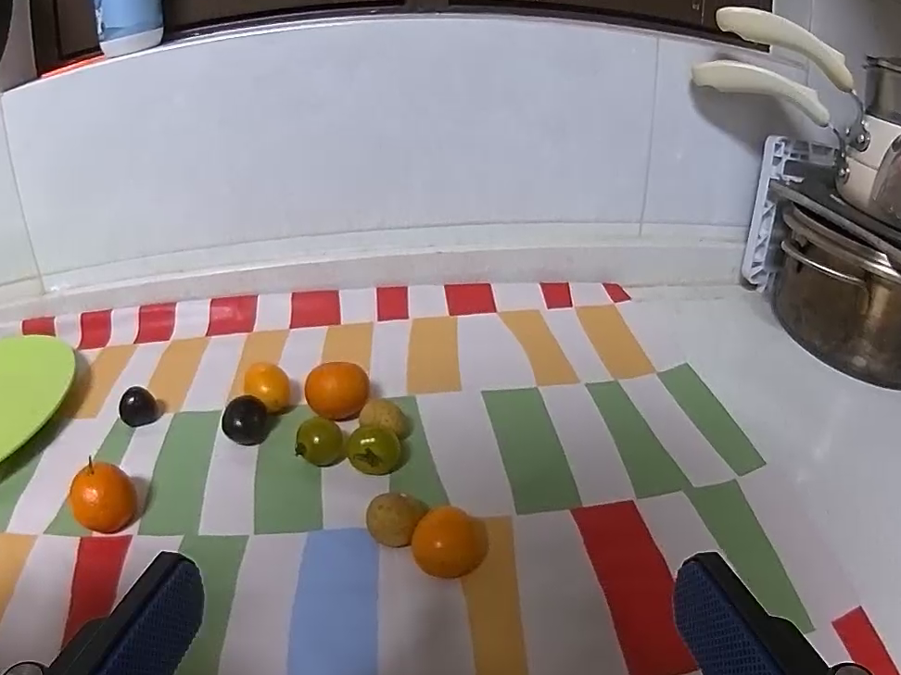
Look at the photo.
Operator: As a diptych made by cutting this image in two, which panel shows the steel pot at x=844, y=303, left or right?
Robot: Right.
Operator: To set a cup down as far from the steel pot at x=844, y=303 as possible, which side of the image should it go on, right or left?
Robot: Left.
